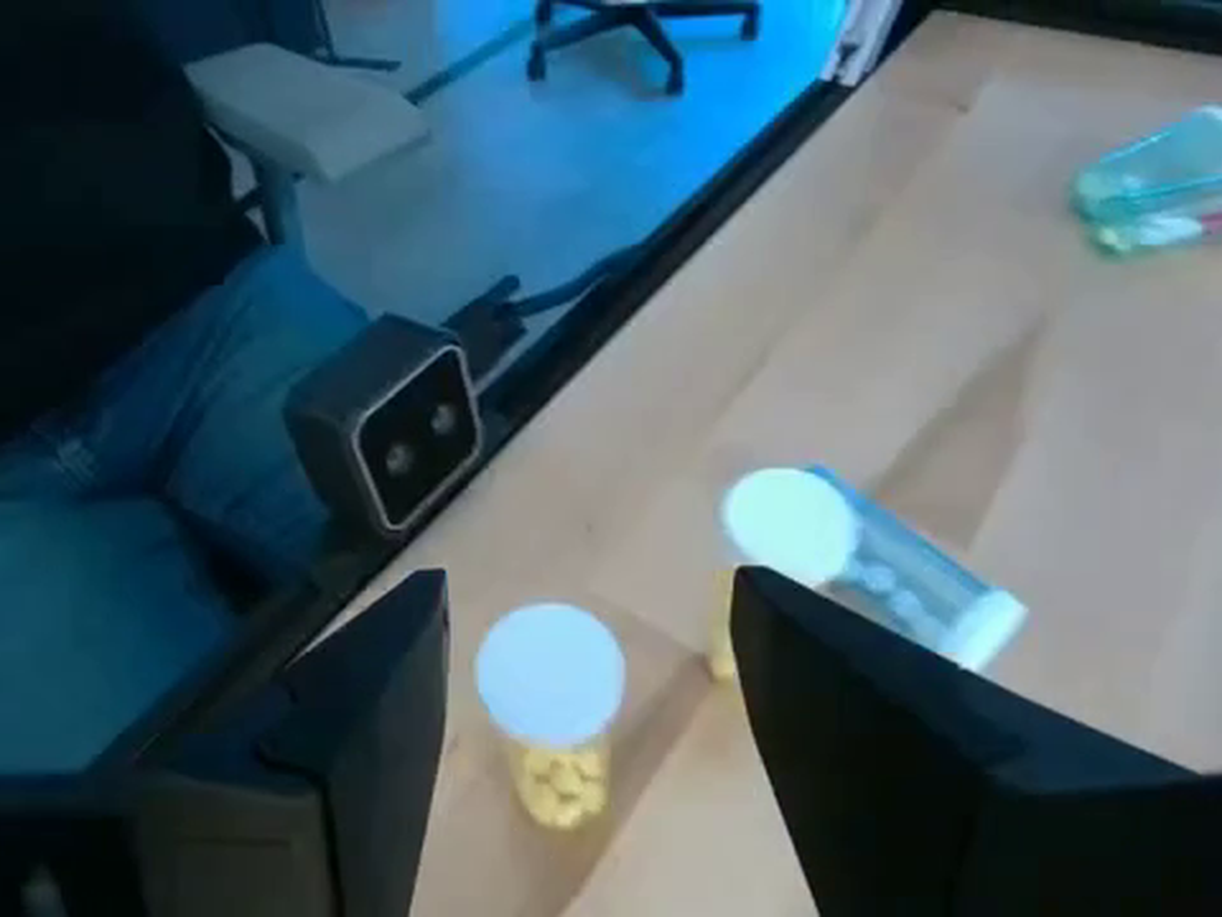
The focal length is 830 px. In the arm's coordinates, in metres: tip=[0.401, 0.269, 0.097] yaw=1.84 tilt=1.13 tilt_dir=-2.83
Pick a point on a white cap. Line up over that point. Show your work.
White cap: at (551, 666)
Where the gripper would land: (607, 866)
Error right in the image ≈ -0.009 m
Error up in the image ≈ 0.015 m
Image right, in the arm's axes = (cos(yaw), sin(yaw)) = (cos(1.84), sin(1.84)) = (-0.266, 0.964)
Image up, in the arm's axes = (-sin(yaw), cos(yaw)) = (-0.964, -0.266)
Move = error right × image right + error up × image up = -0.009 × (-0.266, 0.964) + 0.015 × (-0.964, -0.266) = (-0.012, -0.013) m
Goal = tip + move = (0.401, 0.269) + (-0.012, -0.013) = (0.389, 0.256) m
Length of the move = √((-0.012)² + (-0.013)²) = 0.018 m
Already lined up (within 0.02 m)? 0.018 < 0.02, so yes
